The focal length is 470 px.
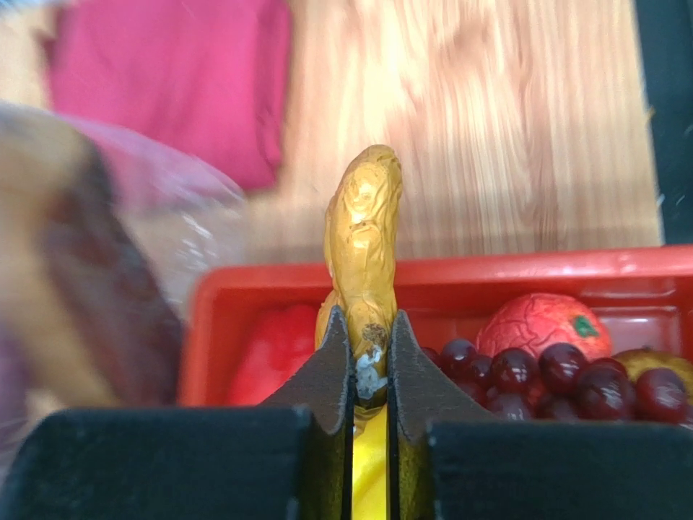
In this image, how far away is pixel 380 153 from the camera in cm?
12.8

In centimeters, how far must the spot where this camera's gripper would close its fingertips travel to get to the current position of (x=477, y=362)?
8.6

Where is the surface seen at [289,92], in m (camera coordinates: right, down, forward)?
(-0.045, -0.136, 0.386)

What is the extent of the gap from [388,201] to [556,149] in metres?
0.221

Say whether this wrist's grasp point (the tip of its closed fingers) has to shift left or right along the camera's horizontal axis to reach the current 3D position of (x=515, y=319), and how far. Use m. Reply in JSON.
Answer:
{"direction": "right", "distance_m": 0.074}

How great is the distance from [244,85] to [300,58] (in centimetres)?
6.0

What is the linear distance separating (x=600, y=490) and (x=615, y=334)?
0.270 metres

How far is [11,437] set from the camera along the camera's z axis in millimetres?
200

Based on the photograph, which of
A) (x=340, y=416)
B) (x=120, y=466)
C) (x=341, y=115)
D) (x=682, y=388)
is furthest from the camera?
(x=341, y=115)

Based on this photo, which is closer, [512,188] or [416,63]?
[512,188]

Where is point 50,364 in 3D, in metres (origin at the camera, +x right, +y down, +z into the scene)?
(-0.134, 0.047, 0.220)

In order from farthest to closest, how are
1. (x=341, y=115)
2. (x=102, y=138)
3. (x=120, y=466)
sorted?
1. (x=341, y=115)
2. (x=102, y=138)
3. (x=120, y=466)

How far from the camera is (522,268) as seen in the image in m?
0.218

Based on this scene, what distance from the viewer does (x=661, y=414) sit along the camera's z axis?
173mm

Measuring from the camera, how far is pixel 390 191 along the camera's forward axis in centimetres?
12.5

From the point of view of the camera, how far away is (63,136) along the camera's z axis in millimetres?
226

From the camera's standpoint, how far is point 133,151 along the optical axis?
0.271m

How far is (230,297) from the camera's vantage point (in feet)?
0.937

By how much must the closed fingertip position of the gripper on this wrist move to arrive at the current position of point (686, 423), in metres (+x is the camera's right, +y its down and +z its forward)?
(0.122, 0.043, 0.022)

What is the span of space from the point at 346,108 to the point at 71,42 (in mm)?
284

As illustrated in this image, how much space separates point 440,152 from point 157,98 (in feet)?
0.763

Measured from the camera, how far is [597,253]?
0.208 m

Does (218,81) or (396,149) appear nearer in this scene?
(396,149)

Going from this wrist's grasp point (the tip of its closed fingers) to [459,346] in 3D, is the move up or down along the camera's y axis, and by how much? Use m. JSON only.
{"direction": "down", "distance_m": 0.023}

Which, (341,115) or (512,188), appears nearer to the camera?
(512,188)

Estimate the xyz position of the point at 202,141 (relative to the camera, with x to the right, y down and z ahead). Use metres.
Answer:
(-0.109, -0.091, 0.366)

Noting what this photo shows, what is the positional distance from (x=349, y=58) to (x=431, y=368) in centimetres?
32.9
